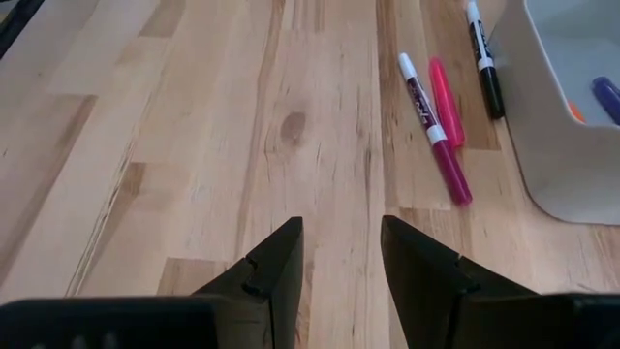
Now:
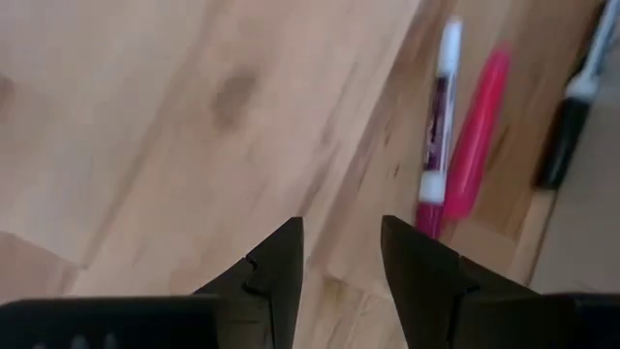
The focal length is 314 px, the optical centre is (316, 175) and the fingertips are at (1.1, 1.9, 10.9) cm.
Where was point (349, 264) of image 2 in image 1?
[411, 195]
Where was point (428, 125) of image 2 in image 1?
[416, 105]
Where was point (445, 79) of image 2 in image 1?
[413, 78]
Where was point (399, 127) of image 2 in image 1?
[400, 113]
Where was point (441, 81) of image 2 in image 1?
[411, 82]
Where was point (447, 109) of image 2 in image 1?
[422, 92]
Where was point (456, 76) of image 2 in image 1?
[418, 76]
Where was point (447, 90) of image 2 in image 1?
[417, 84]
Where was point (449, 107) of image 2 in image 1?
[423, 91]
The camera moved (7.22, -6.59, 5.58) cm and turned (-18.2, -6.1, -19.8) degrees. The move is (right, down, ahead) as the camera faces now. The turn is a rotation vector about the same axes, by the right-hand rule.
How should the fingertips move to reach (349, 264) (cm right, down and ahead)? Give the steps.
Match in image 1: (411, 195)
Lens distortion: small
With the camera's turn undone = (411, 195) rotated by (18.2, 6.1, 19.8) degrees = (454, 134)
Shift in y = 134 − 264 = -130 px
Pixels from centre = 134 − 175 = -41 px
Depth = (focal length × move down − pixels from centre × move ahead) ÷ shift = (314 × (-6.59) − (-41) × 5.58) ÷ (-130) = (-2069.26 − (-228.78)) ÷ (-130) = -1840.48 ÷ (-130) = 14.2 cm
Right of the camera = (x − centre x) × depth ÷ focal length = (349 − 316) × 14.2 ÷ 314 = 1.5 cm
Down from the camera = (y − centre y) × depth ÷ focal length = (264 − 175) × 14.2 ÷ 314 = 4.0 cm
From the fingertips = (right, down, depth) − fingertips = (1.5, 4.0, 14.2) − (1.1, 1.9, 10.9) = (0.4, 2.1, 3.3) cm
Between the fingers? no
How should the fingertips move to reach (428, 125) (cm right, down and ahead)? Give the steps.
Match in image 1: (416, 105)
Lens distortion: small
With the camera's turn undone = (416, 105) rotated by (18.2, 6.1, 19.8) degrees = (508, 38)
Shift in y = 38 − 125 = -87 px
Pixels from centre = 38 − 175 = -137 px
Depth = (focal length × move down − pixels from centre × move ahead) ÷ shift = (314 × (-6.59) − (-137) × 5.58) ÷ (-87) = (-2069.26 − (-764.46)) ÷ (-87) = -1304.8 ÷ (-87) = 15.0 cm
Right of the camera = (x − centre x) × depth ÷ focal length = (428 − 316) × 15.0 ÷ 314 = 5.4 cm
Down from the camera = (y − centre y) × depth ÷ focal length = (125 − 175) × 15.0 ÷ 314 = -2.4 cm
From the fingertips = (right, down, depth) − fingertips = (5.4, -2.4, 15.0) − (1.1, 1.9, 10.9) = (4.3, -4.3, 4.1) cm
Between the fingers? no
